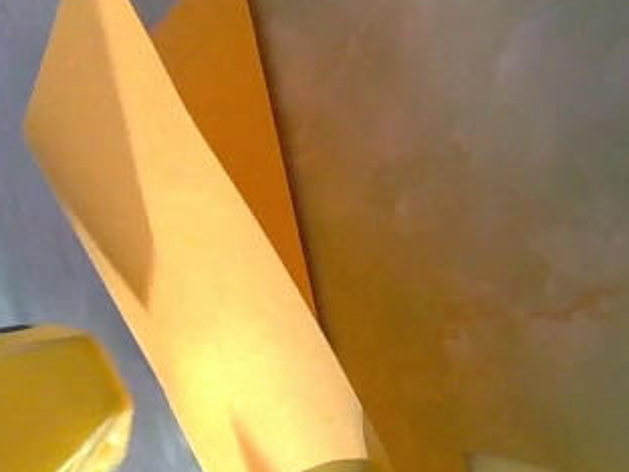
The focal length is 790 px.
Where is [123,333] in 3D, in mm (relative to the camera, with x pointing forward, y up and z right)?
(224, -26, -51)

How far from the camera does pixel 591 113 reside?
3.01 inches

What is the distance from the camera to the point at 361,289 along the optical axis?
121 millimetres

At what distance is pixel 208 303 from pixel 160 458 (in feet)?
0.375

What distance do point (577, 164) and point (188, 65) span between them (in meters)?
0.064

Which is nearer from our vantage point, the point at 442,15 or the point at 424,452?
the point at 442,15

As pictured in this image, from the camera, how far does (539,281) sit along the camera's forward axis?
0.298ft

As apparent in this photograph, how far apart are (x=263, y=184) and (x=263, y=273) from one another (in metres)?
0.014

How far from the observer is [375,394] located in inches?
5.09

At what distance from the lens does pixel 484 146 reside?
0.090 m

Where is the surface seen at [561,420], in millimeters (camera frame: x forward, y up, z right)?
(96, -23, 31)

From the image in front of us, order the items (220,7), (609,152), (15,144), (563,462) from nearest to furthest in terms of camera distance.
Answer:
(609,152), (563,462), (220,7), (15,144)

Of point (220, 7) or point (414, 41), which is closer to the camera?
point (414, 41)

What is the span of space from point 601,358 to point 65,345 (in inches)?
3.56

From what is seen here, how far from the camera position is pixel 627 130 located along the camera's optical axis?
2.91 inches

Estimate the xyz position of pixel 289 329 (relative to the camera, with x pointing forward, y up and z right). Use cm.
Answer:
(12.8, -1.5, -0.4)

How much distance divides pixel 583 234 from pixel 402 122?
29mm

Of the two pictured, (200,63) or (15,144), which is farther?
(15,144)

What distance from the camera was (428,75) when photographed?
94 millimetres

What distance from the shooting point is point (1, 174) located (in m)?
0.272

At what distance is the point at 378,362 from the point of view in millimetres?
125

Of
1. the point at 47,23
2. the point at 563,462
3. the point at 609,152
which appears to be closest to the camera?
the point at 609,152
